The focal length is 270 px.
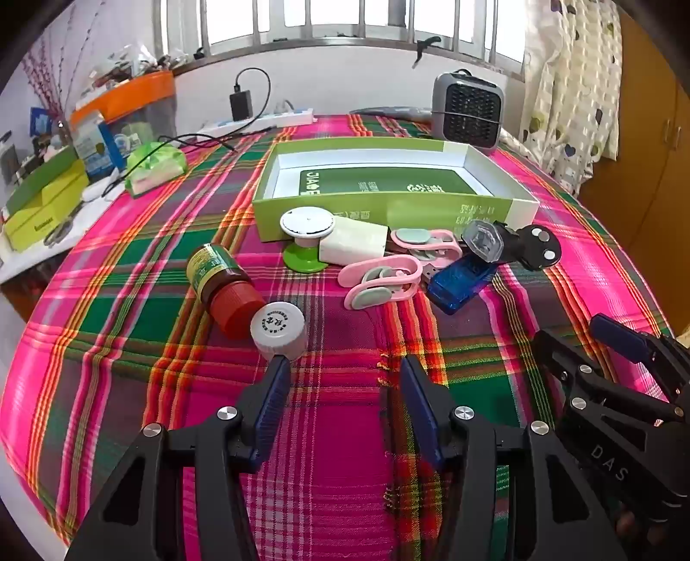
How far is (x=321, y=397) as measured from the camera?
11.7cm

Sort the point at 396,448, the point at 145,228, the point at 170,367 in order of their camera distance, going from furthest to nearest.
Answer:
the point at 145,228, the point at 170,367, the point at 396,448

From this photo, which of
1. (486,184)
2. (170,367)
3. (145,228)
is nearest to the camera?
(170,367)

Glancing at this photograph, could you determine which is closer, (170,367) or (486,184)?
(170,367)

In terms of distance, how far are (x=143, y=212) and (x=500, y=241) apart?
364mm

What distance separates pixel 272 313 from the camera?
0.417 feet

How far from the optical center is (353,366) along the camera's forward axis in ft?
0.418

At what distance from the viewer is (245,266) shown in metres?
0.175

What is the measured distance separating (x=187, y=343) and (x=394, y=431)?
12.1cm

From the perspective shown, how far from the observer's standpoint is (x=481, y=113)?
29.5cm

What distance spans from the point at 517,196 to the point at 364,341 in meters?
0.214

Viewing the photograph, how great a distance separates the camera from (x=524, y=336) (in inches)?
5.31

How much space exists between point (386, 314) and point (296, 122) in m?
0.480

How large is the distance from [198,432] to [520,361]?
156mm

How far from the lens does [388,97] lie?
0.587 meters

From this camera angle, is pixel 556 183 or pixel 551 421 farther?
pixel 556 183

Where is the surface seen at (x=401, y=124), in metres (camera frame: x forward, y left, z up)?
(0.465, -0.119, 0.351)

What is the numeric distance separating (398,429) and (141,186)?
0.408m

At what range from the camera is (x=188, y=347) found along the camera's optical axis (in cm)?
13.2

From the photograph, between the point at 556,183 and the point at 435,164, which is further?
the point at 556,183

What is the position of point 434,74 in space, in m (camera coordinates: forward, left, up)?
(0.533, -0.257, 0.622)

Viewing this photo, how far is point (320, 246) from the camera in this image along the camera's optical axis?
0.159 m

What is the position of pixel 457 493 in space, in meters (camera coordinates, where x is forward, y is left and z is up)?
(0.046, -0.027, -0.048)
